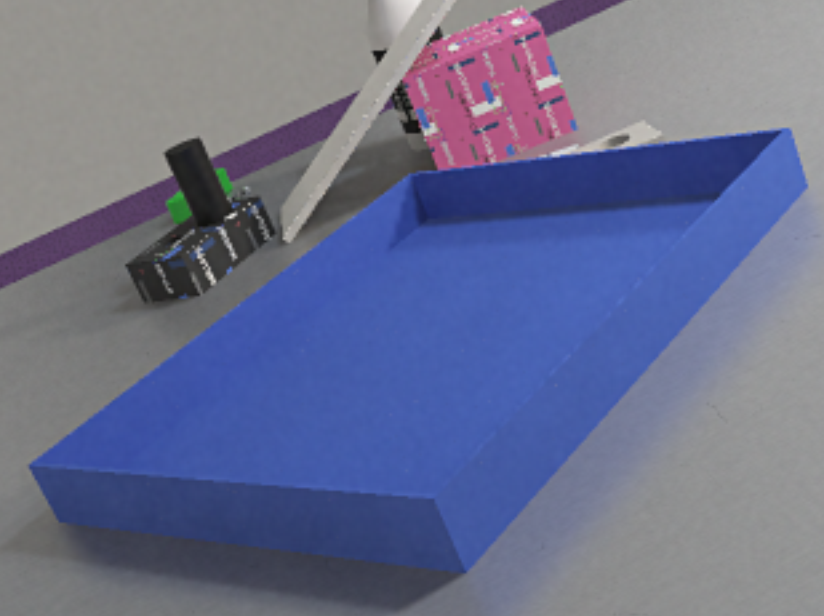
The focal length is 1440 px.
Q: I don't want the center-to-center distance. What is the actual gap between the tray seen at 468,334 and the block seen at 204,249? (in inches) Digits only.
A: 6.0
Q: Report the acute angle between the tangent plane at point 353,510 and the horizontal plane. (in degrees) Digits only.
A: 90
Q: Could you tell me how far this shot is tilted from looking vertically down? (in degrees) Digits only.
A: 69
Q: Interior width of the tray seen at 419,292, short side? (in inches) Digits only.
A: 11.2
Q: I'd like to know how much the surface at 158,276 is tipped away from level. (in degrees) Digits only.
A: 89
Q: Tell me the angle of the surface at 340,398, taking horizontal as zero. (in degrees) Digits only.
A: 0
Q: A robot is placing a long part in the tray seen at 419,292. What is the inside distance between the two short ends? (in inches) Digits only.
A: 13.5
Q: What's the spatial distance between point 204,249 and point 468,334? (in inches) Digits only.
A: 12.8
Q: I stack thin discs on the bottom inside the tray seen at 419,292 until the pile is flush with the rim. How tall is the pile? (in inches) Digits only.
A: 1.3
